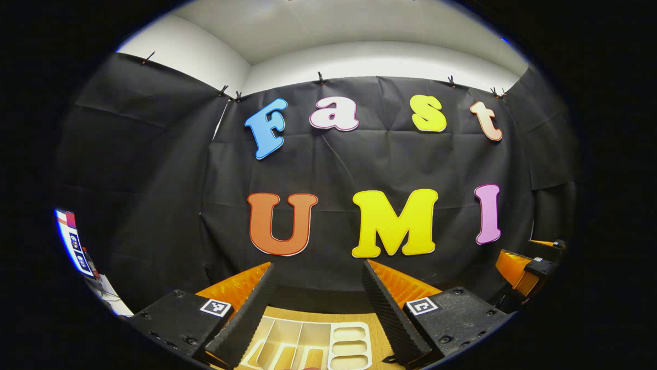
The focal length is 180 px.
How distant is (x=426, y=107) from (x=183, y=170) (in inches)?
43.87

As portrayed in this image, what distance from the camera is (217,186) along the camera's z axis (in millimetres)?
649

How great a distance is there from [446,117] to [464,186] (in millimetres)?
357

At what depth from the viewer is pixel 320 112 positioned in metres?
0.72

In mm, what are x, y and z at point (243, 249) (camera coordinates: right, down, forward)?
(-343, 292, 607)

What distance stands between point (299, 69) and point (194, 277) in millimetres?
1681

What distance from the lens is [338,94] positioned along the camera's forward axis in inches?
29.25

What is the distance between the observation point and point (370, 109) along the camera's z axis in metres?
0.69

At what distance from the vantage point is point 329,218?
606mm

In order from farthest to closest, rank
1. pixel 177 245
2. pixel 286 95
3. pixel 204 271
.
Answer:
pixel 286 95 → pixel 204 271 → pixel 177 245

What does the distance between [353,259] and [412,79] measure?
1010 mm

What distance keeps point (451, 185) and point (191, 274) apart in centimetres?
116.8

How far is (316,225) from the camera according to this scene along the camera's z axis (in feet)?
1.99

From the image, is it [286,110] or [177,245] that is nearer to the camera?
[177,245]

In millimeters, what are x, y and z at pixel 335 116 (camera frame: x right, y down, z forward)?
(30, -331, 702)

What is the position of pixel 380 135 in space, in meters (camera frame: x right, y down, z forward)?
(0.205, -0.220, 0.653)

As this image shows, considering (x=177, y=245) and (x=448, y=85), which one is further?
(x=448, y=85)

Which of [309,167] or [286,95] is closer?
[309,167]

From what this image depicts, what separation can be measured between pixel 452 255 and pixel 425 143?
53.4 centimetres

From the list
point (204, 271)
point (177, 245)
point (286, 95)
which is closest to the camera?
point (177, 245)

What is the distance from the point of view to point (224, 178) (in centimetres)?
66.2

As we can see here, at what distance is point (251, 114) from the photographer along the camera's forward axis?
785 mm

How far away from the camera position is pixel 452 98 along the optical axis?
61.7cm
